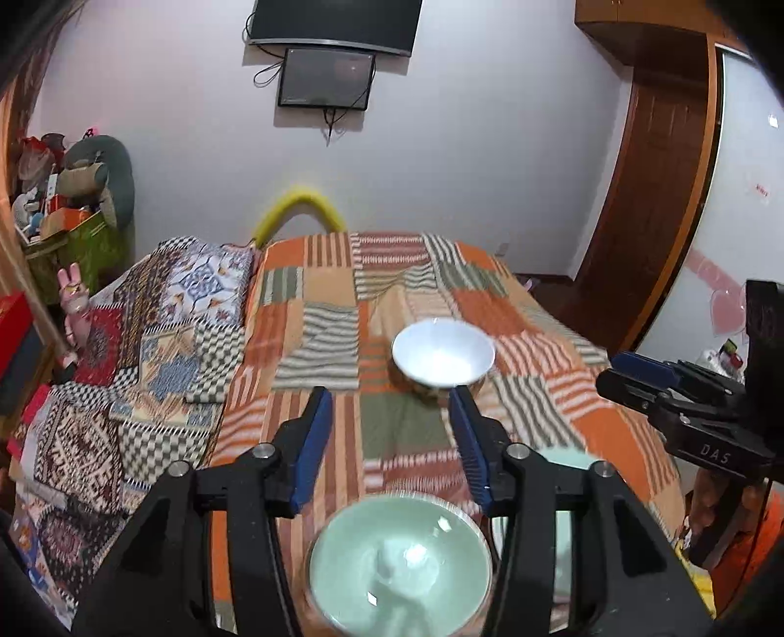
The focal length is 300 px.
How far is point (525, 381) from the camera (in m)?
0.437
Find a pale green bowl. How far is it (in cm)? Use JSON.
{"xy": [401, 565], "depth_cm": 19.9}
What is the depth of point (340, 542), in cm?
19.8
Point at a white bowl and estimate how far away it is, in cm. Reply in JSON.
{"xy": [439, 352], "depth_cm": 47.1}
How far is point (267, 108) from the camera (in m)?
1.019
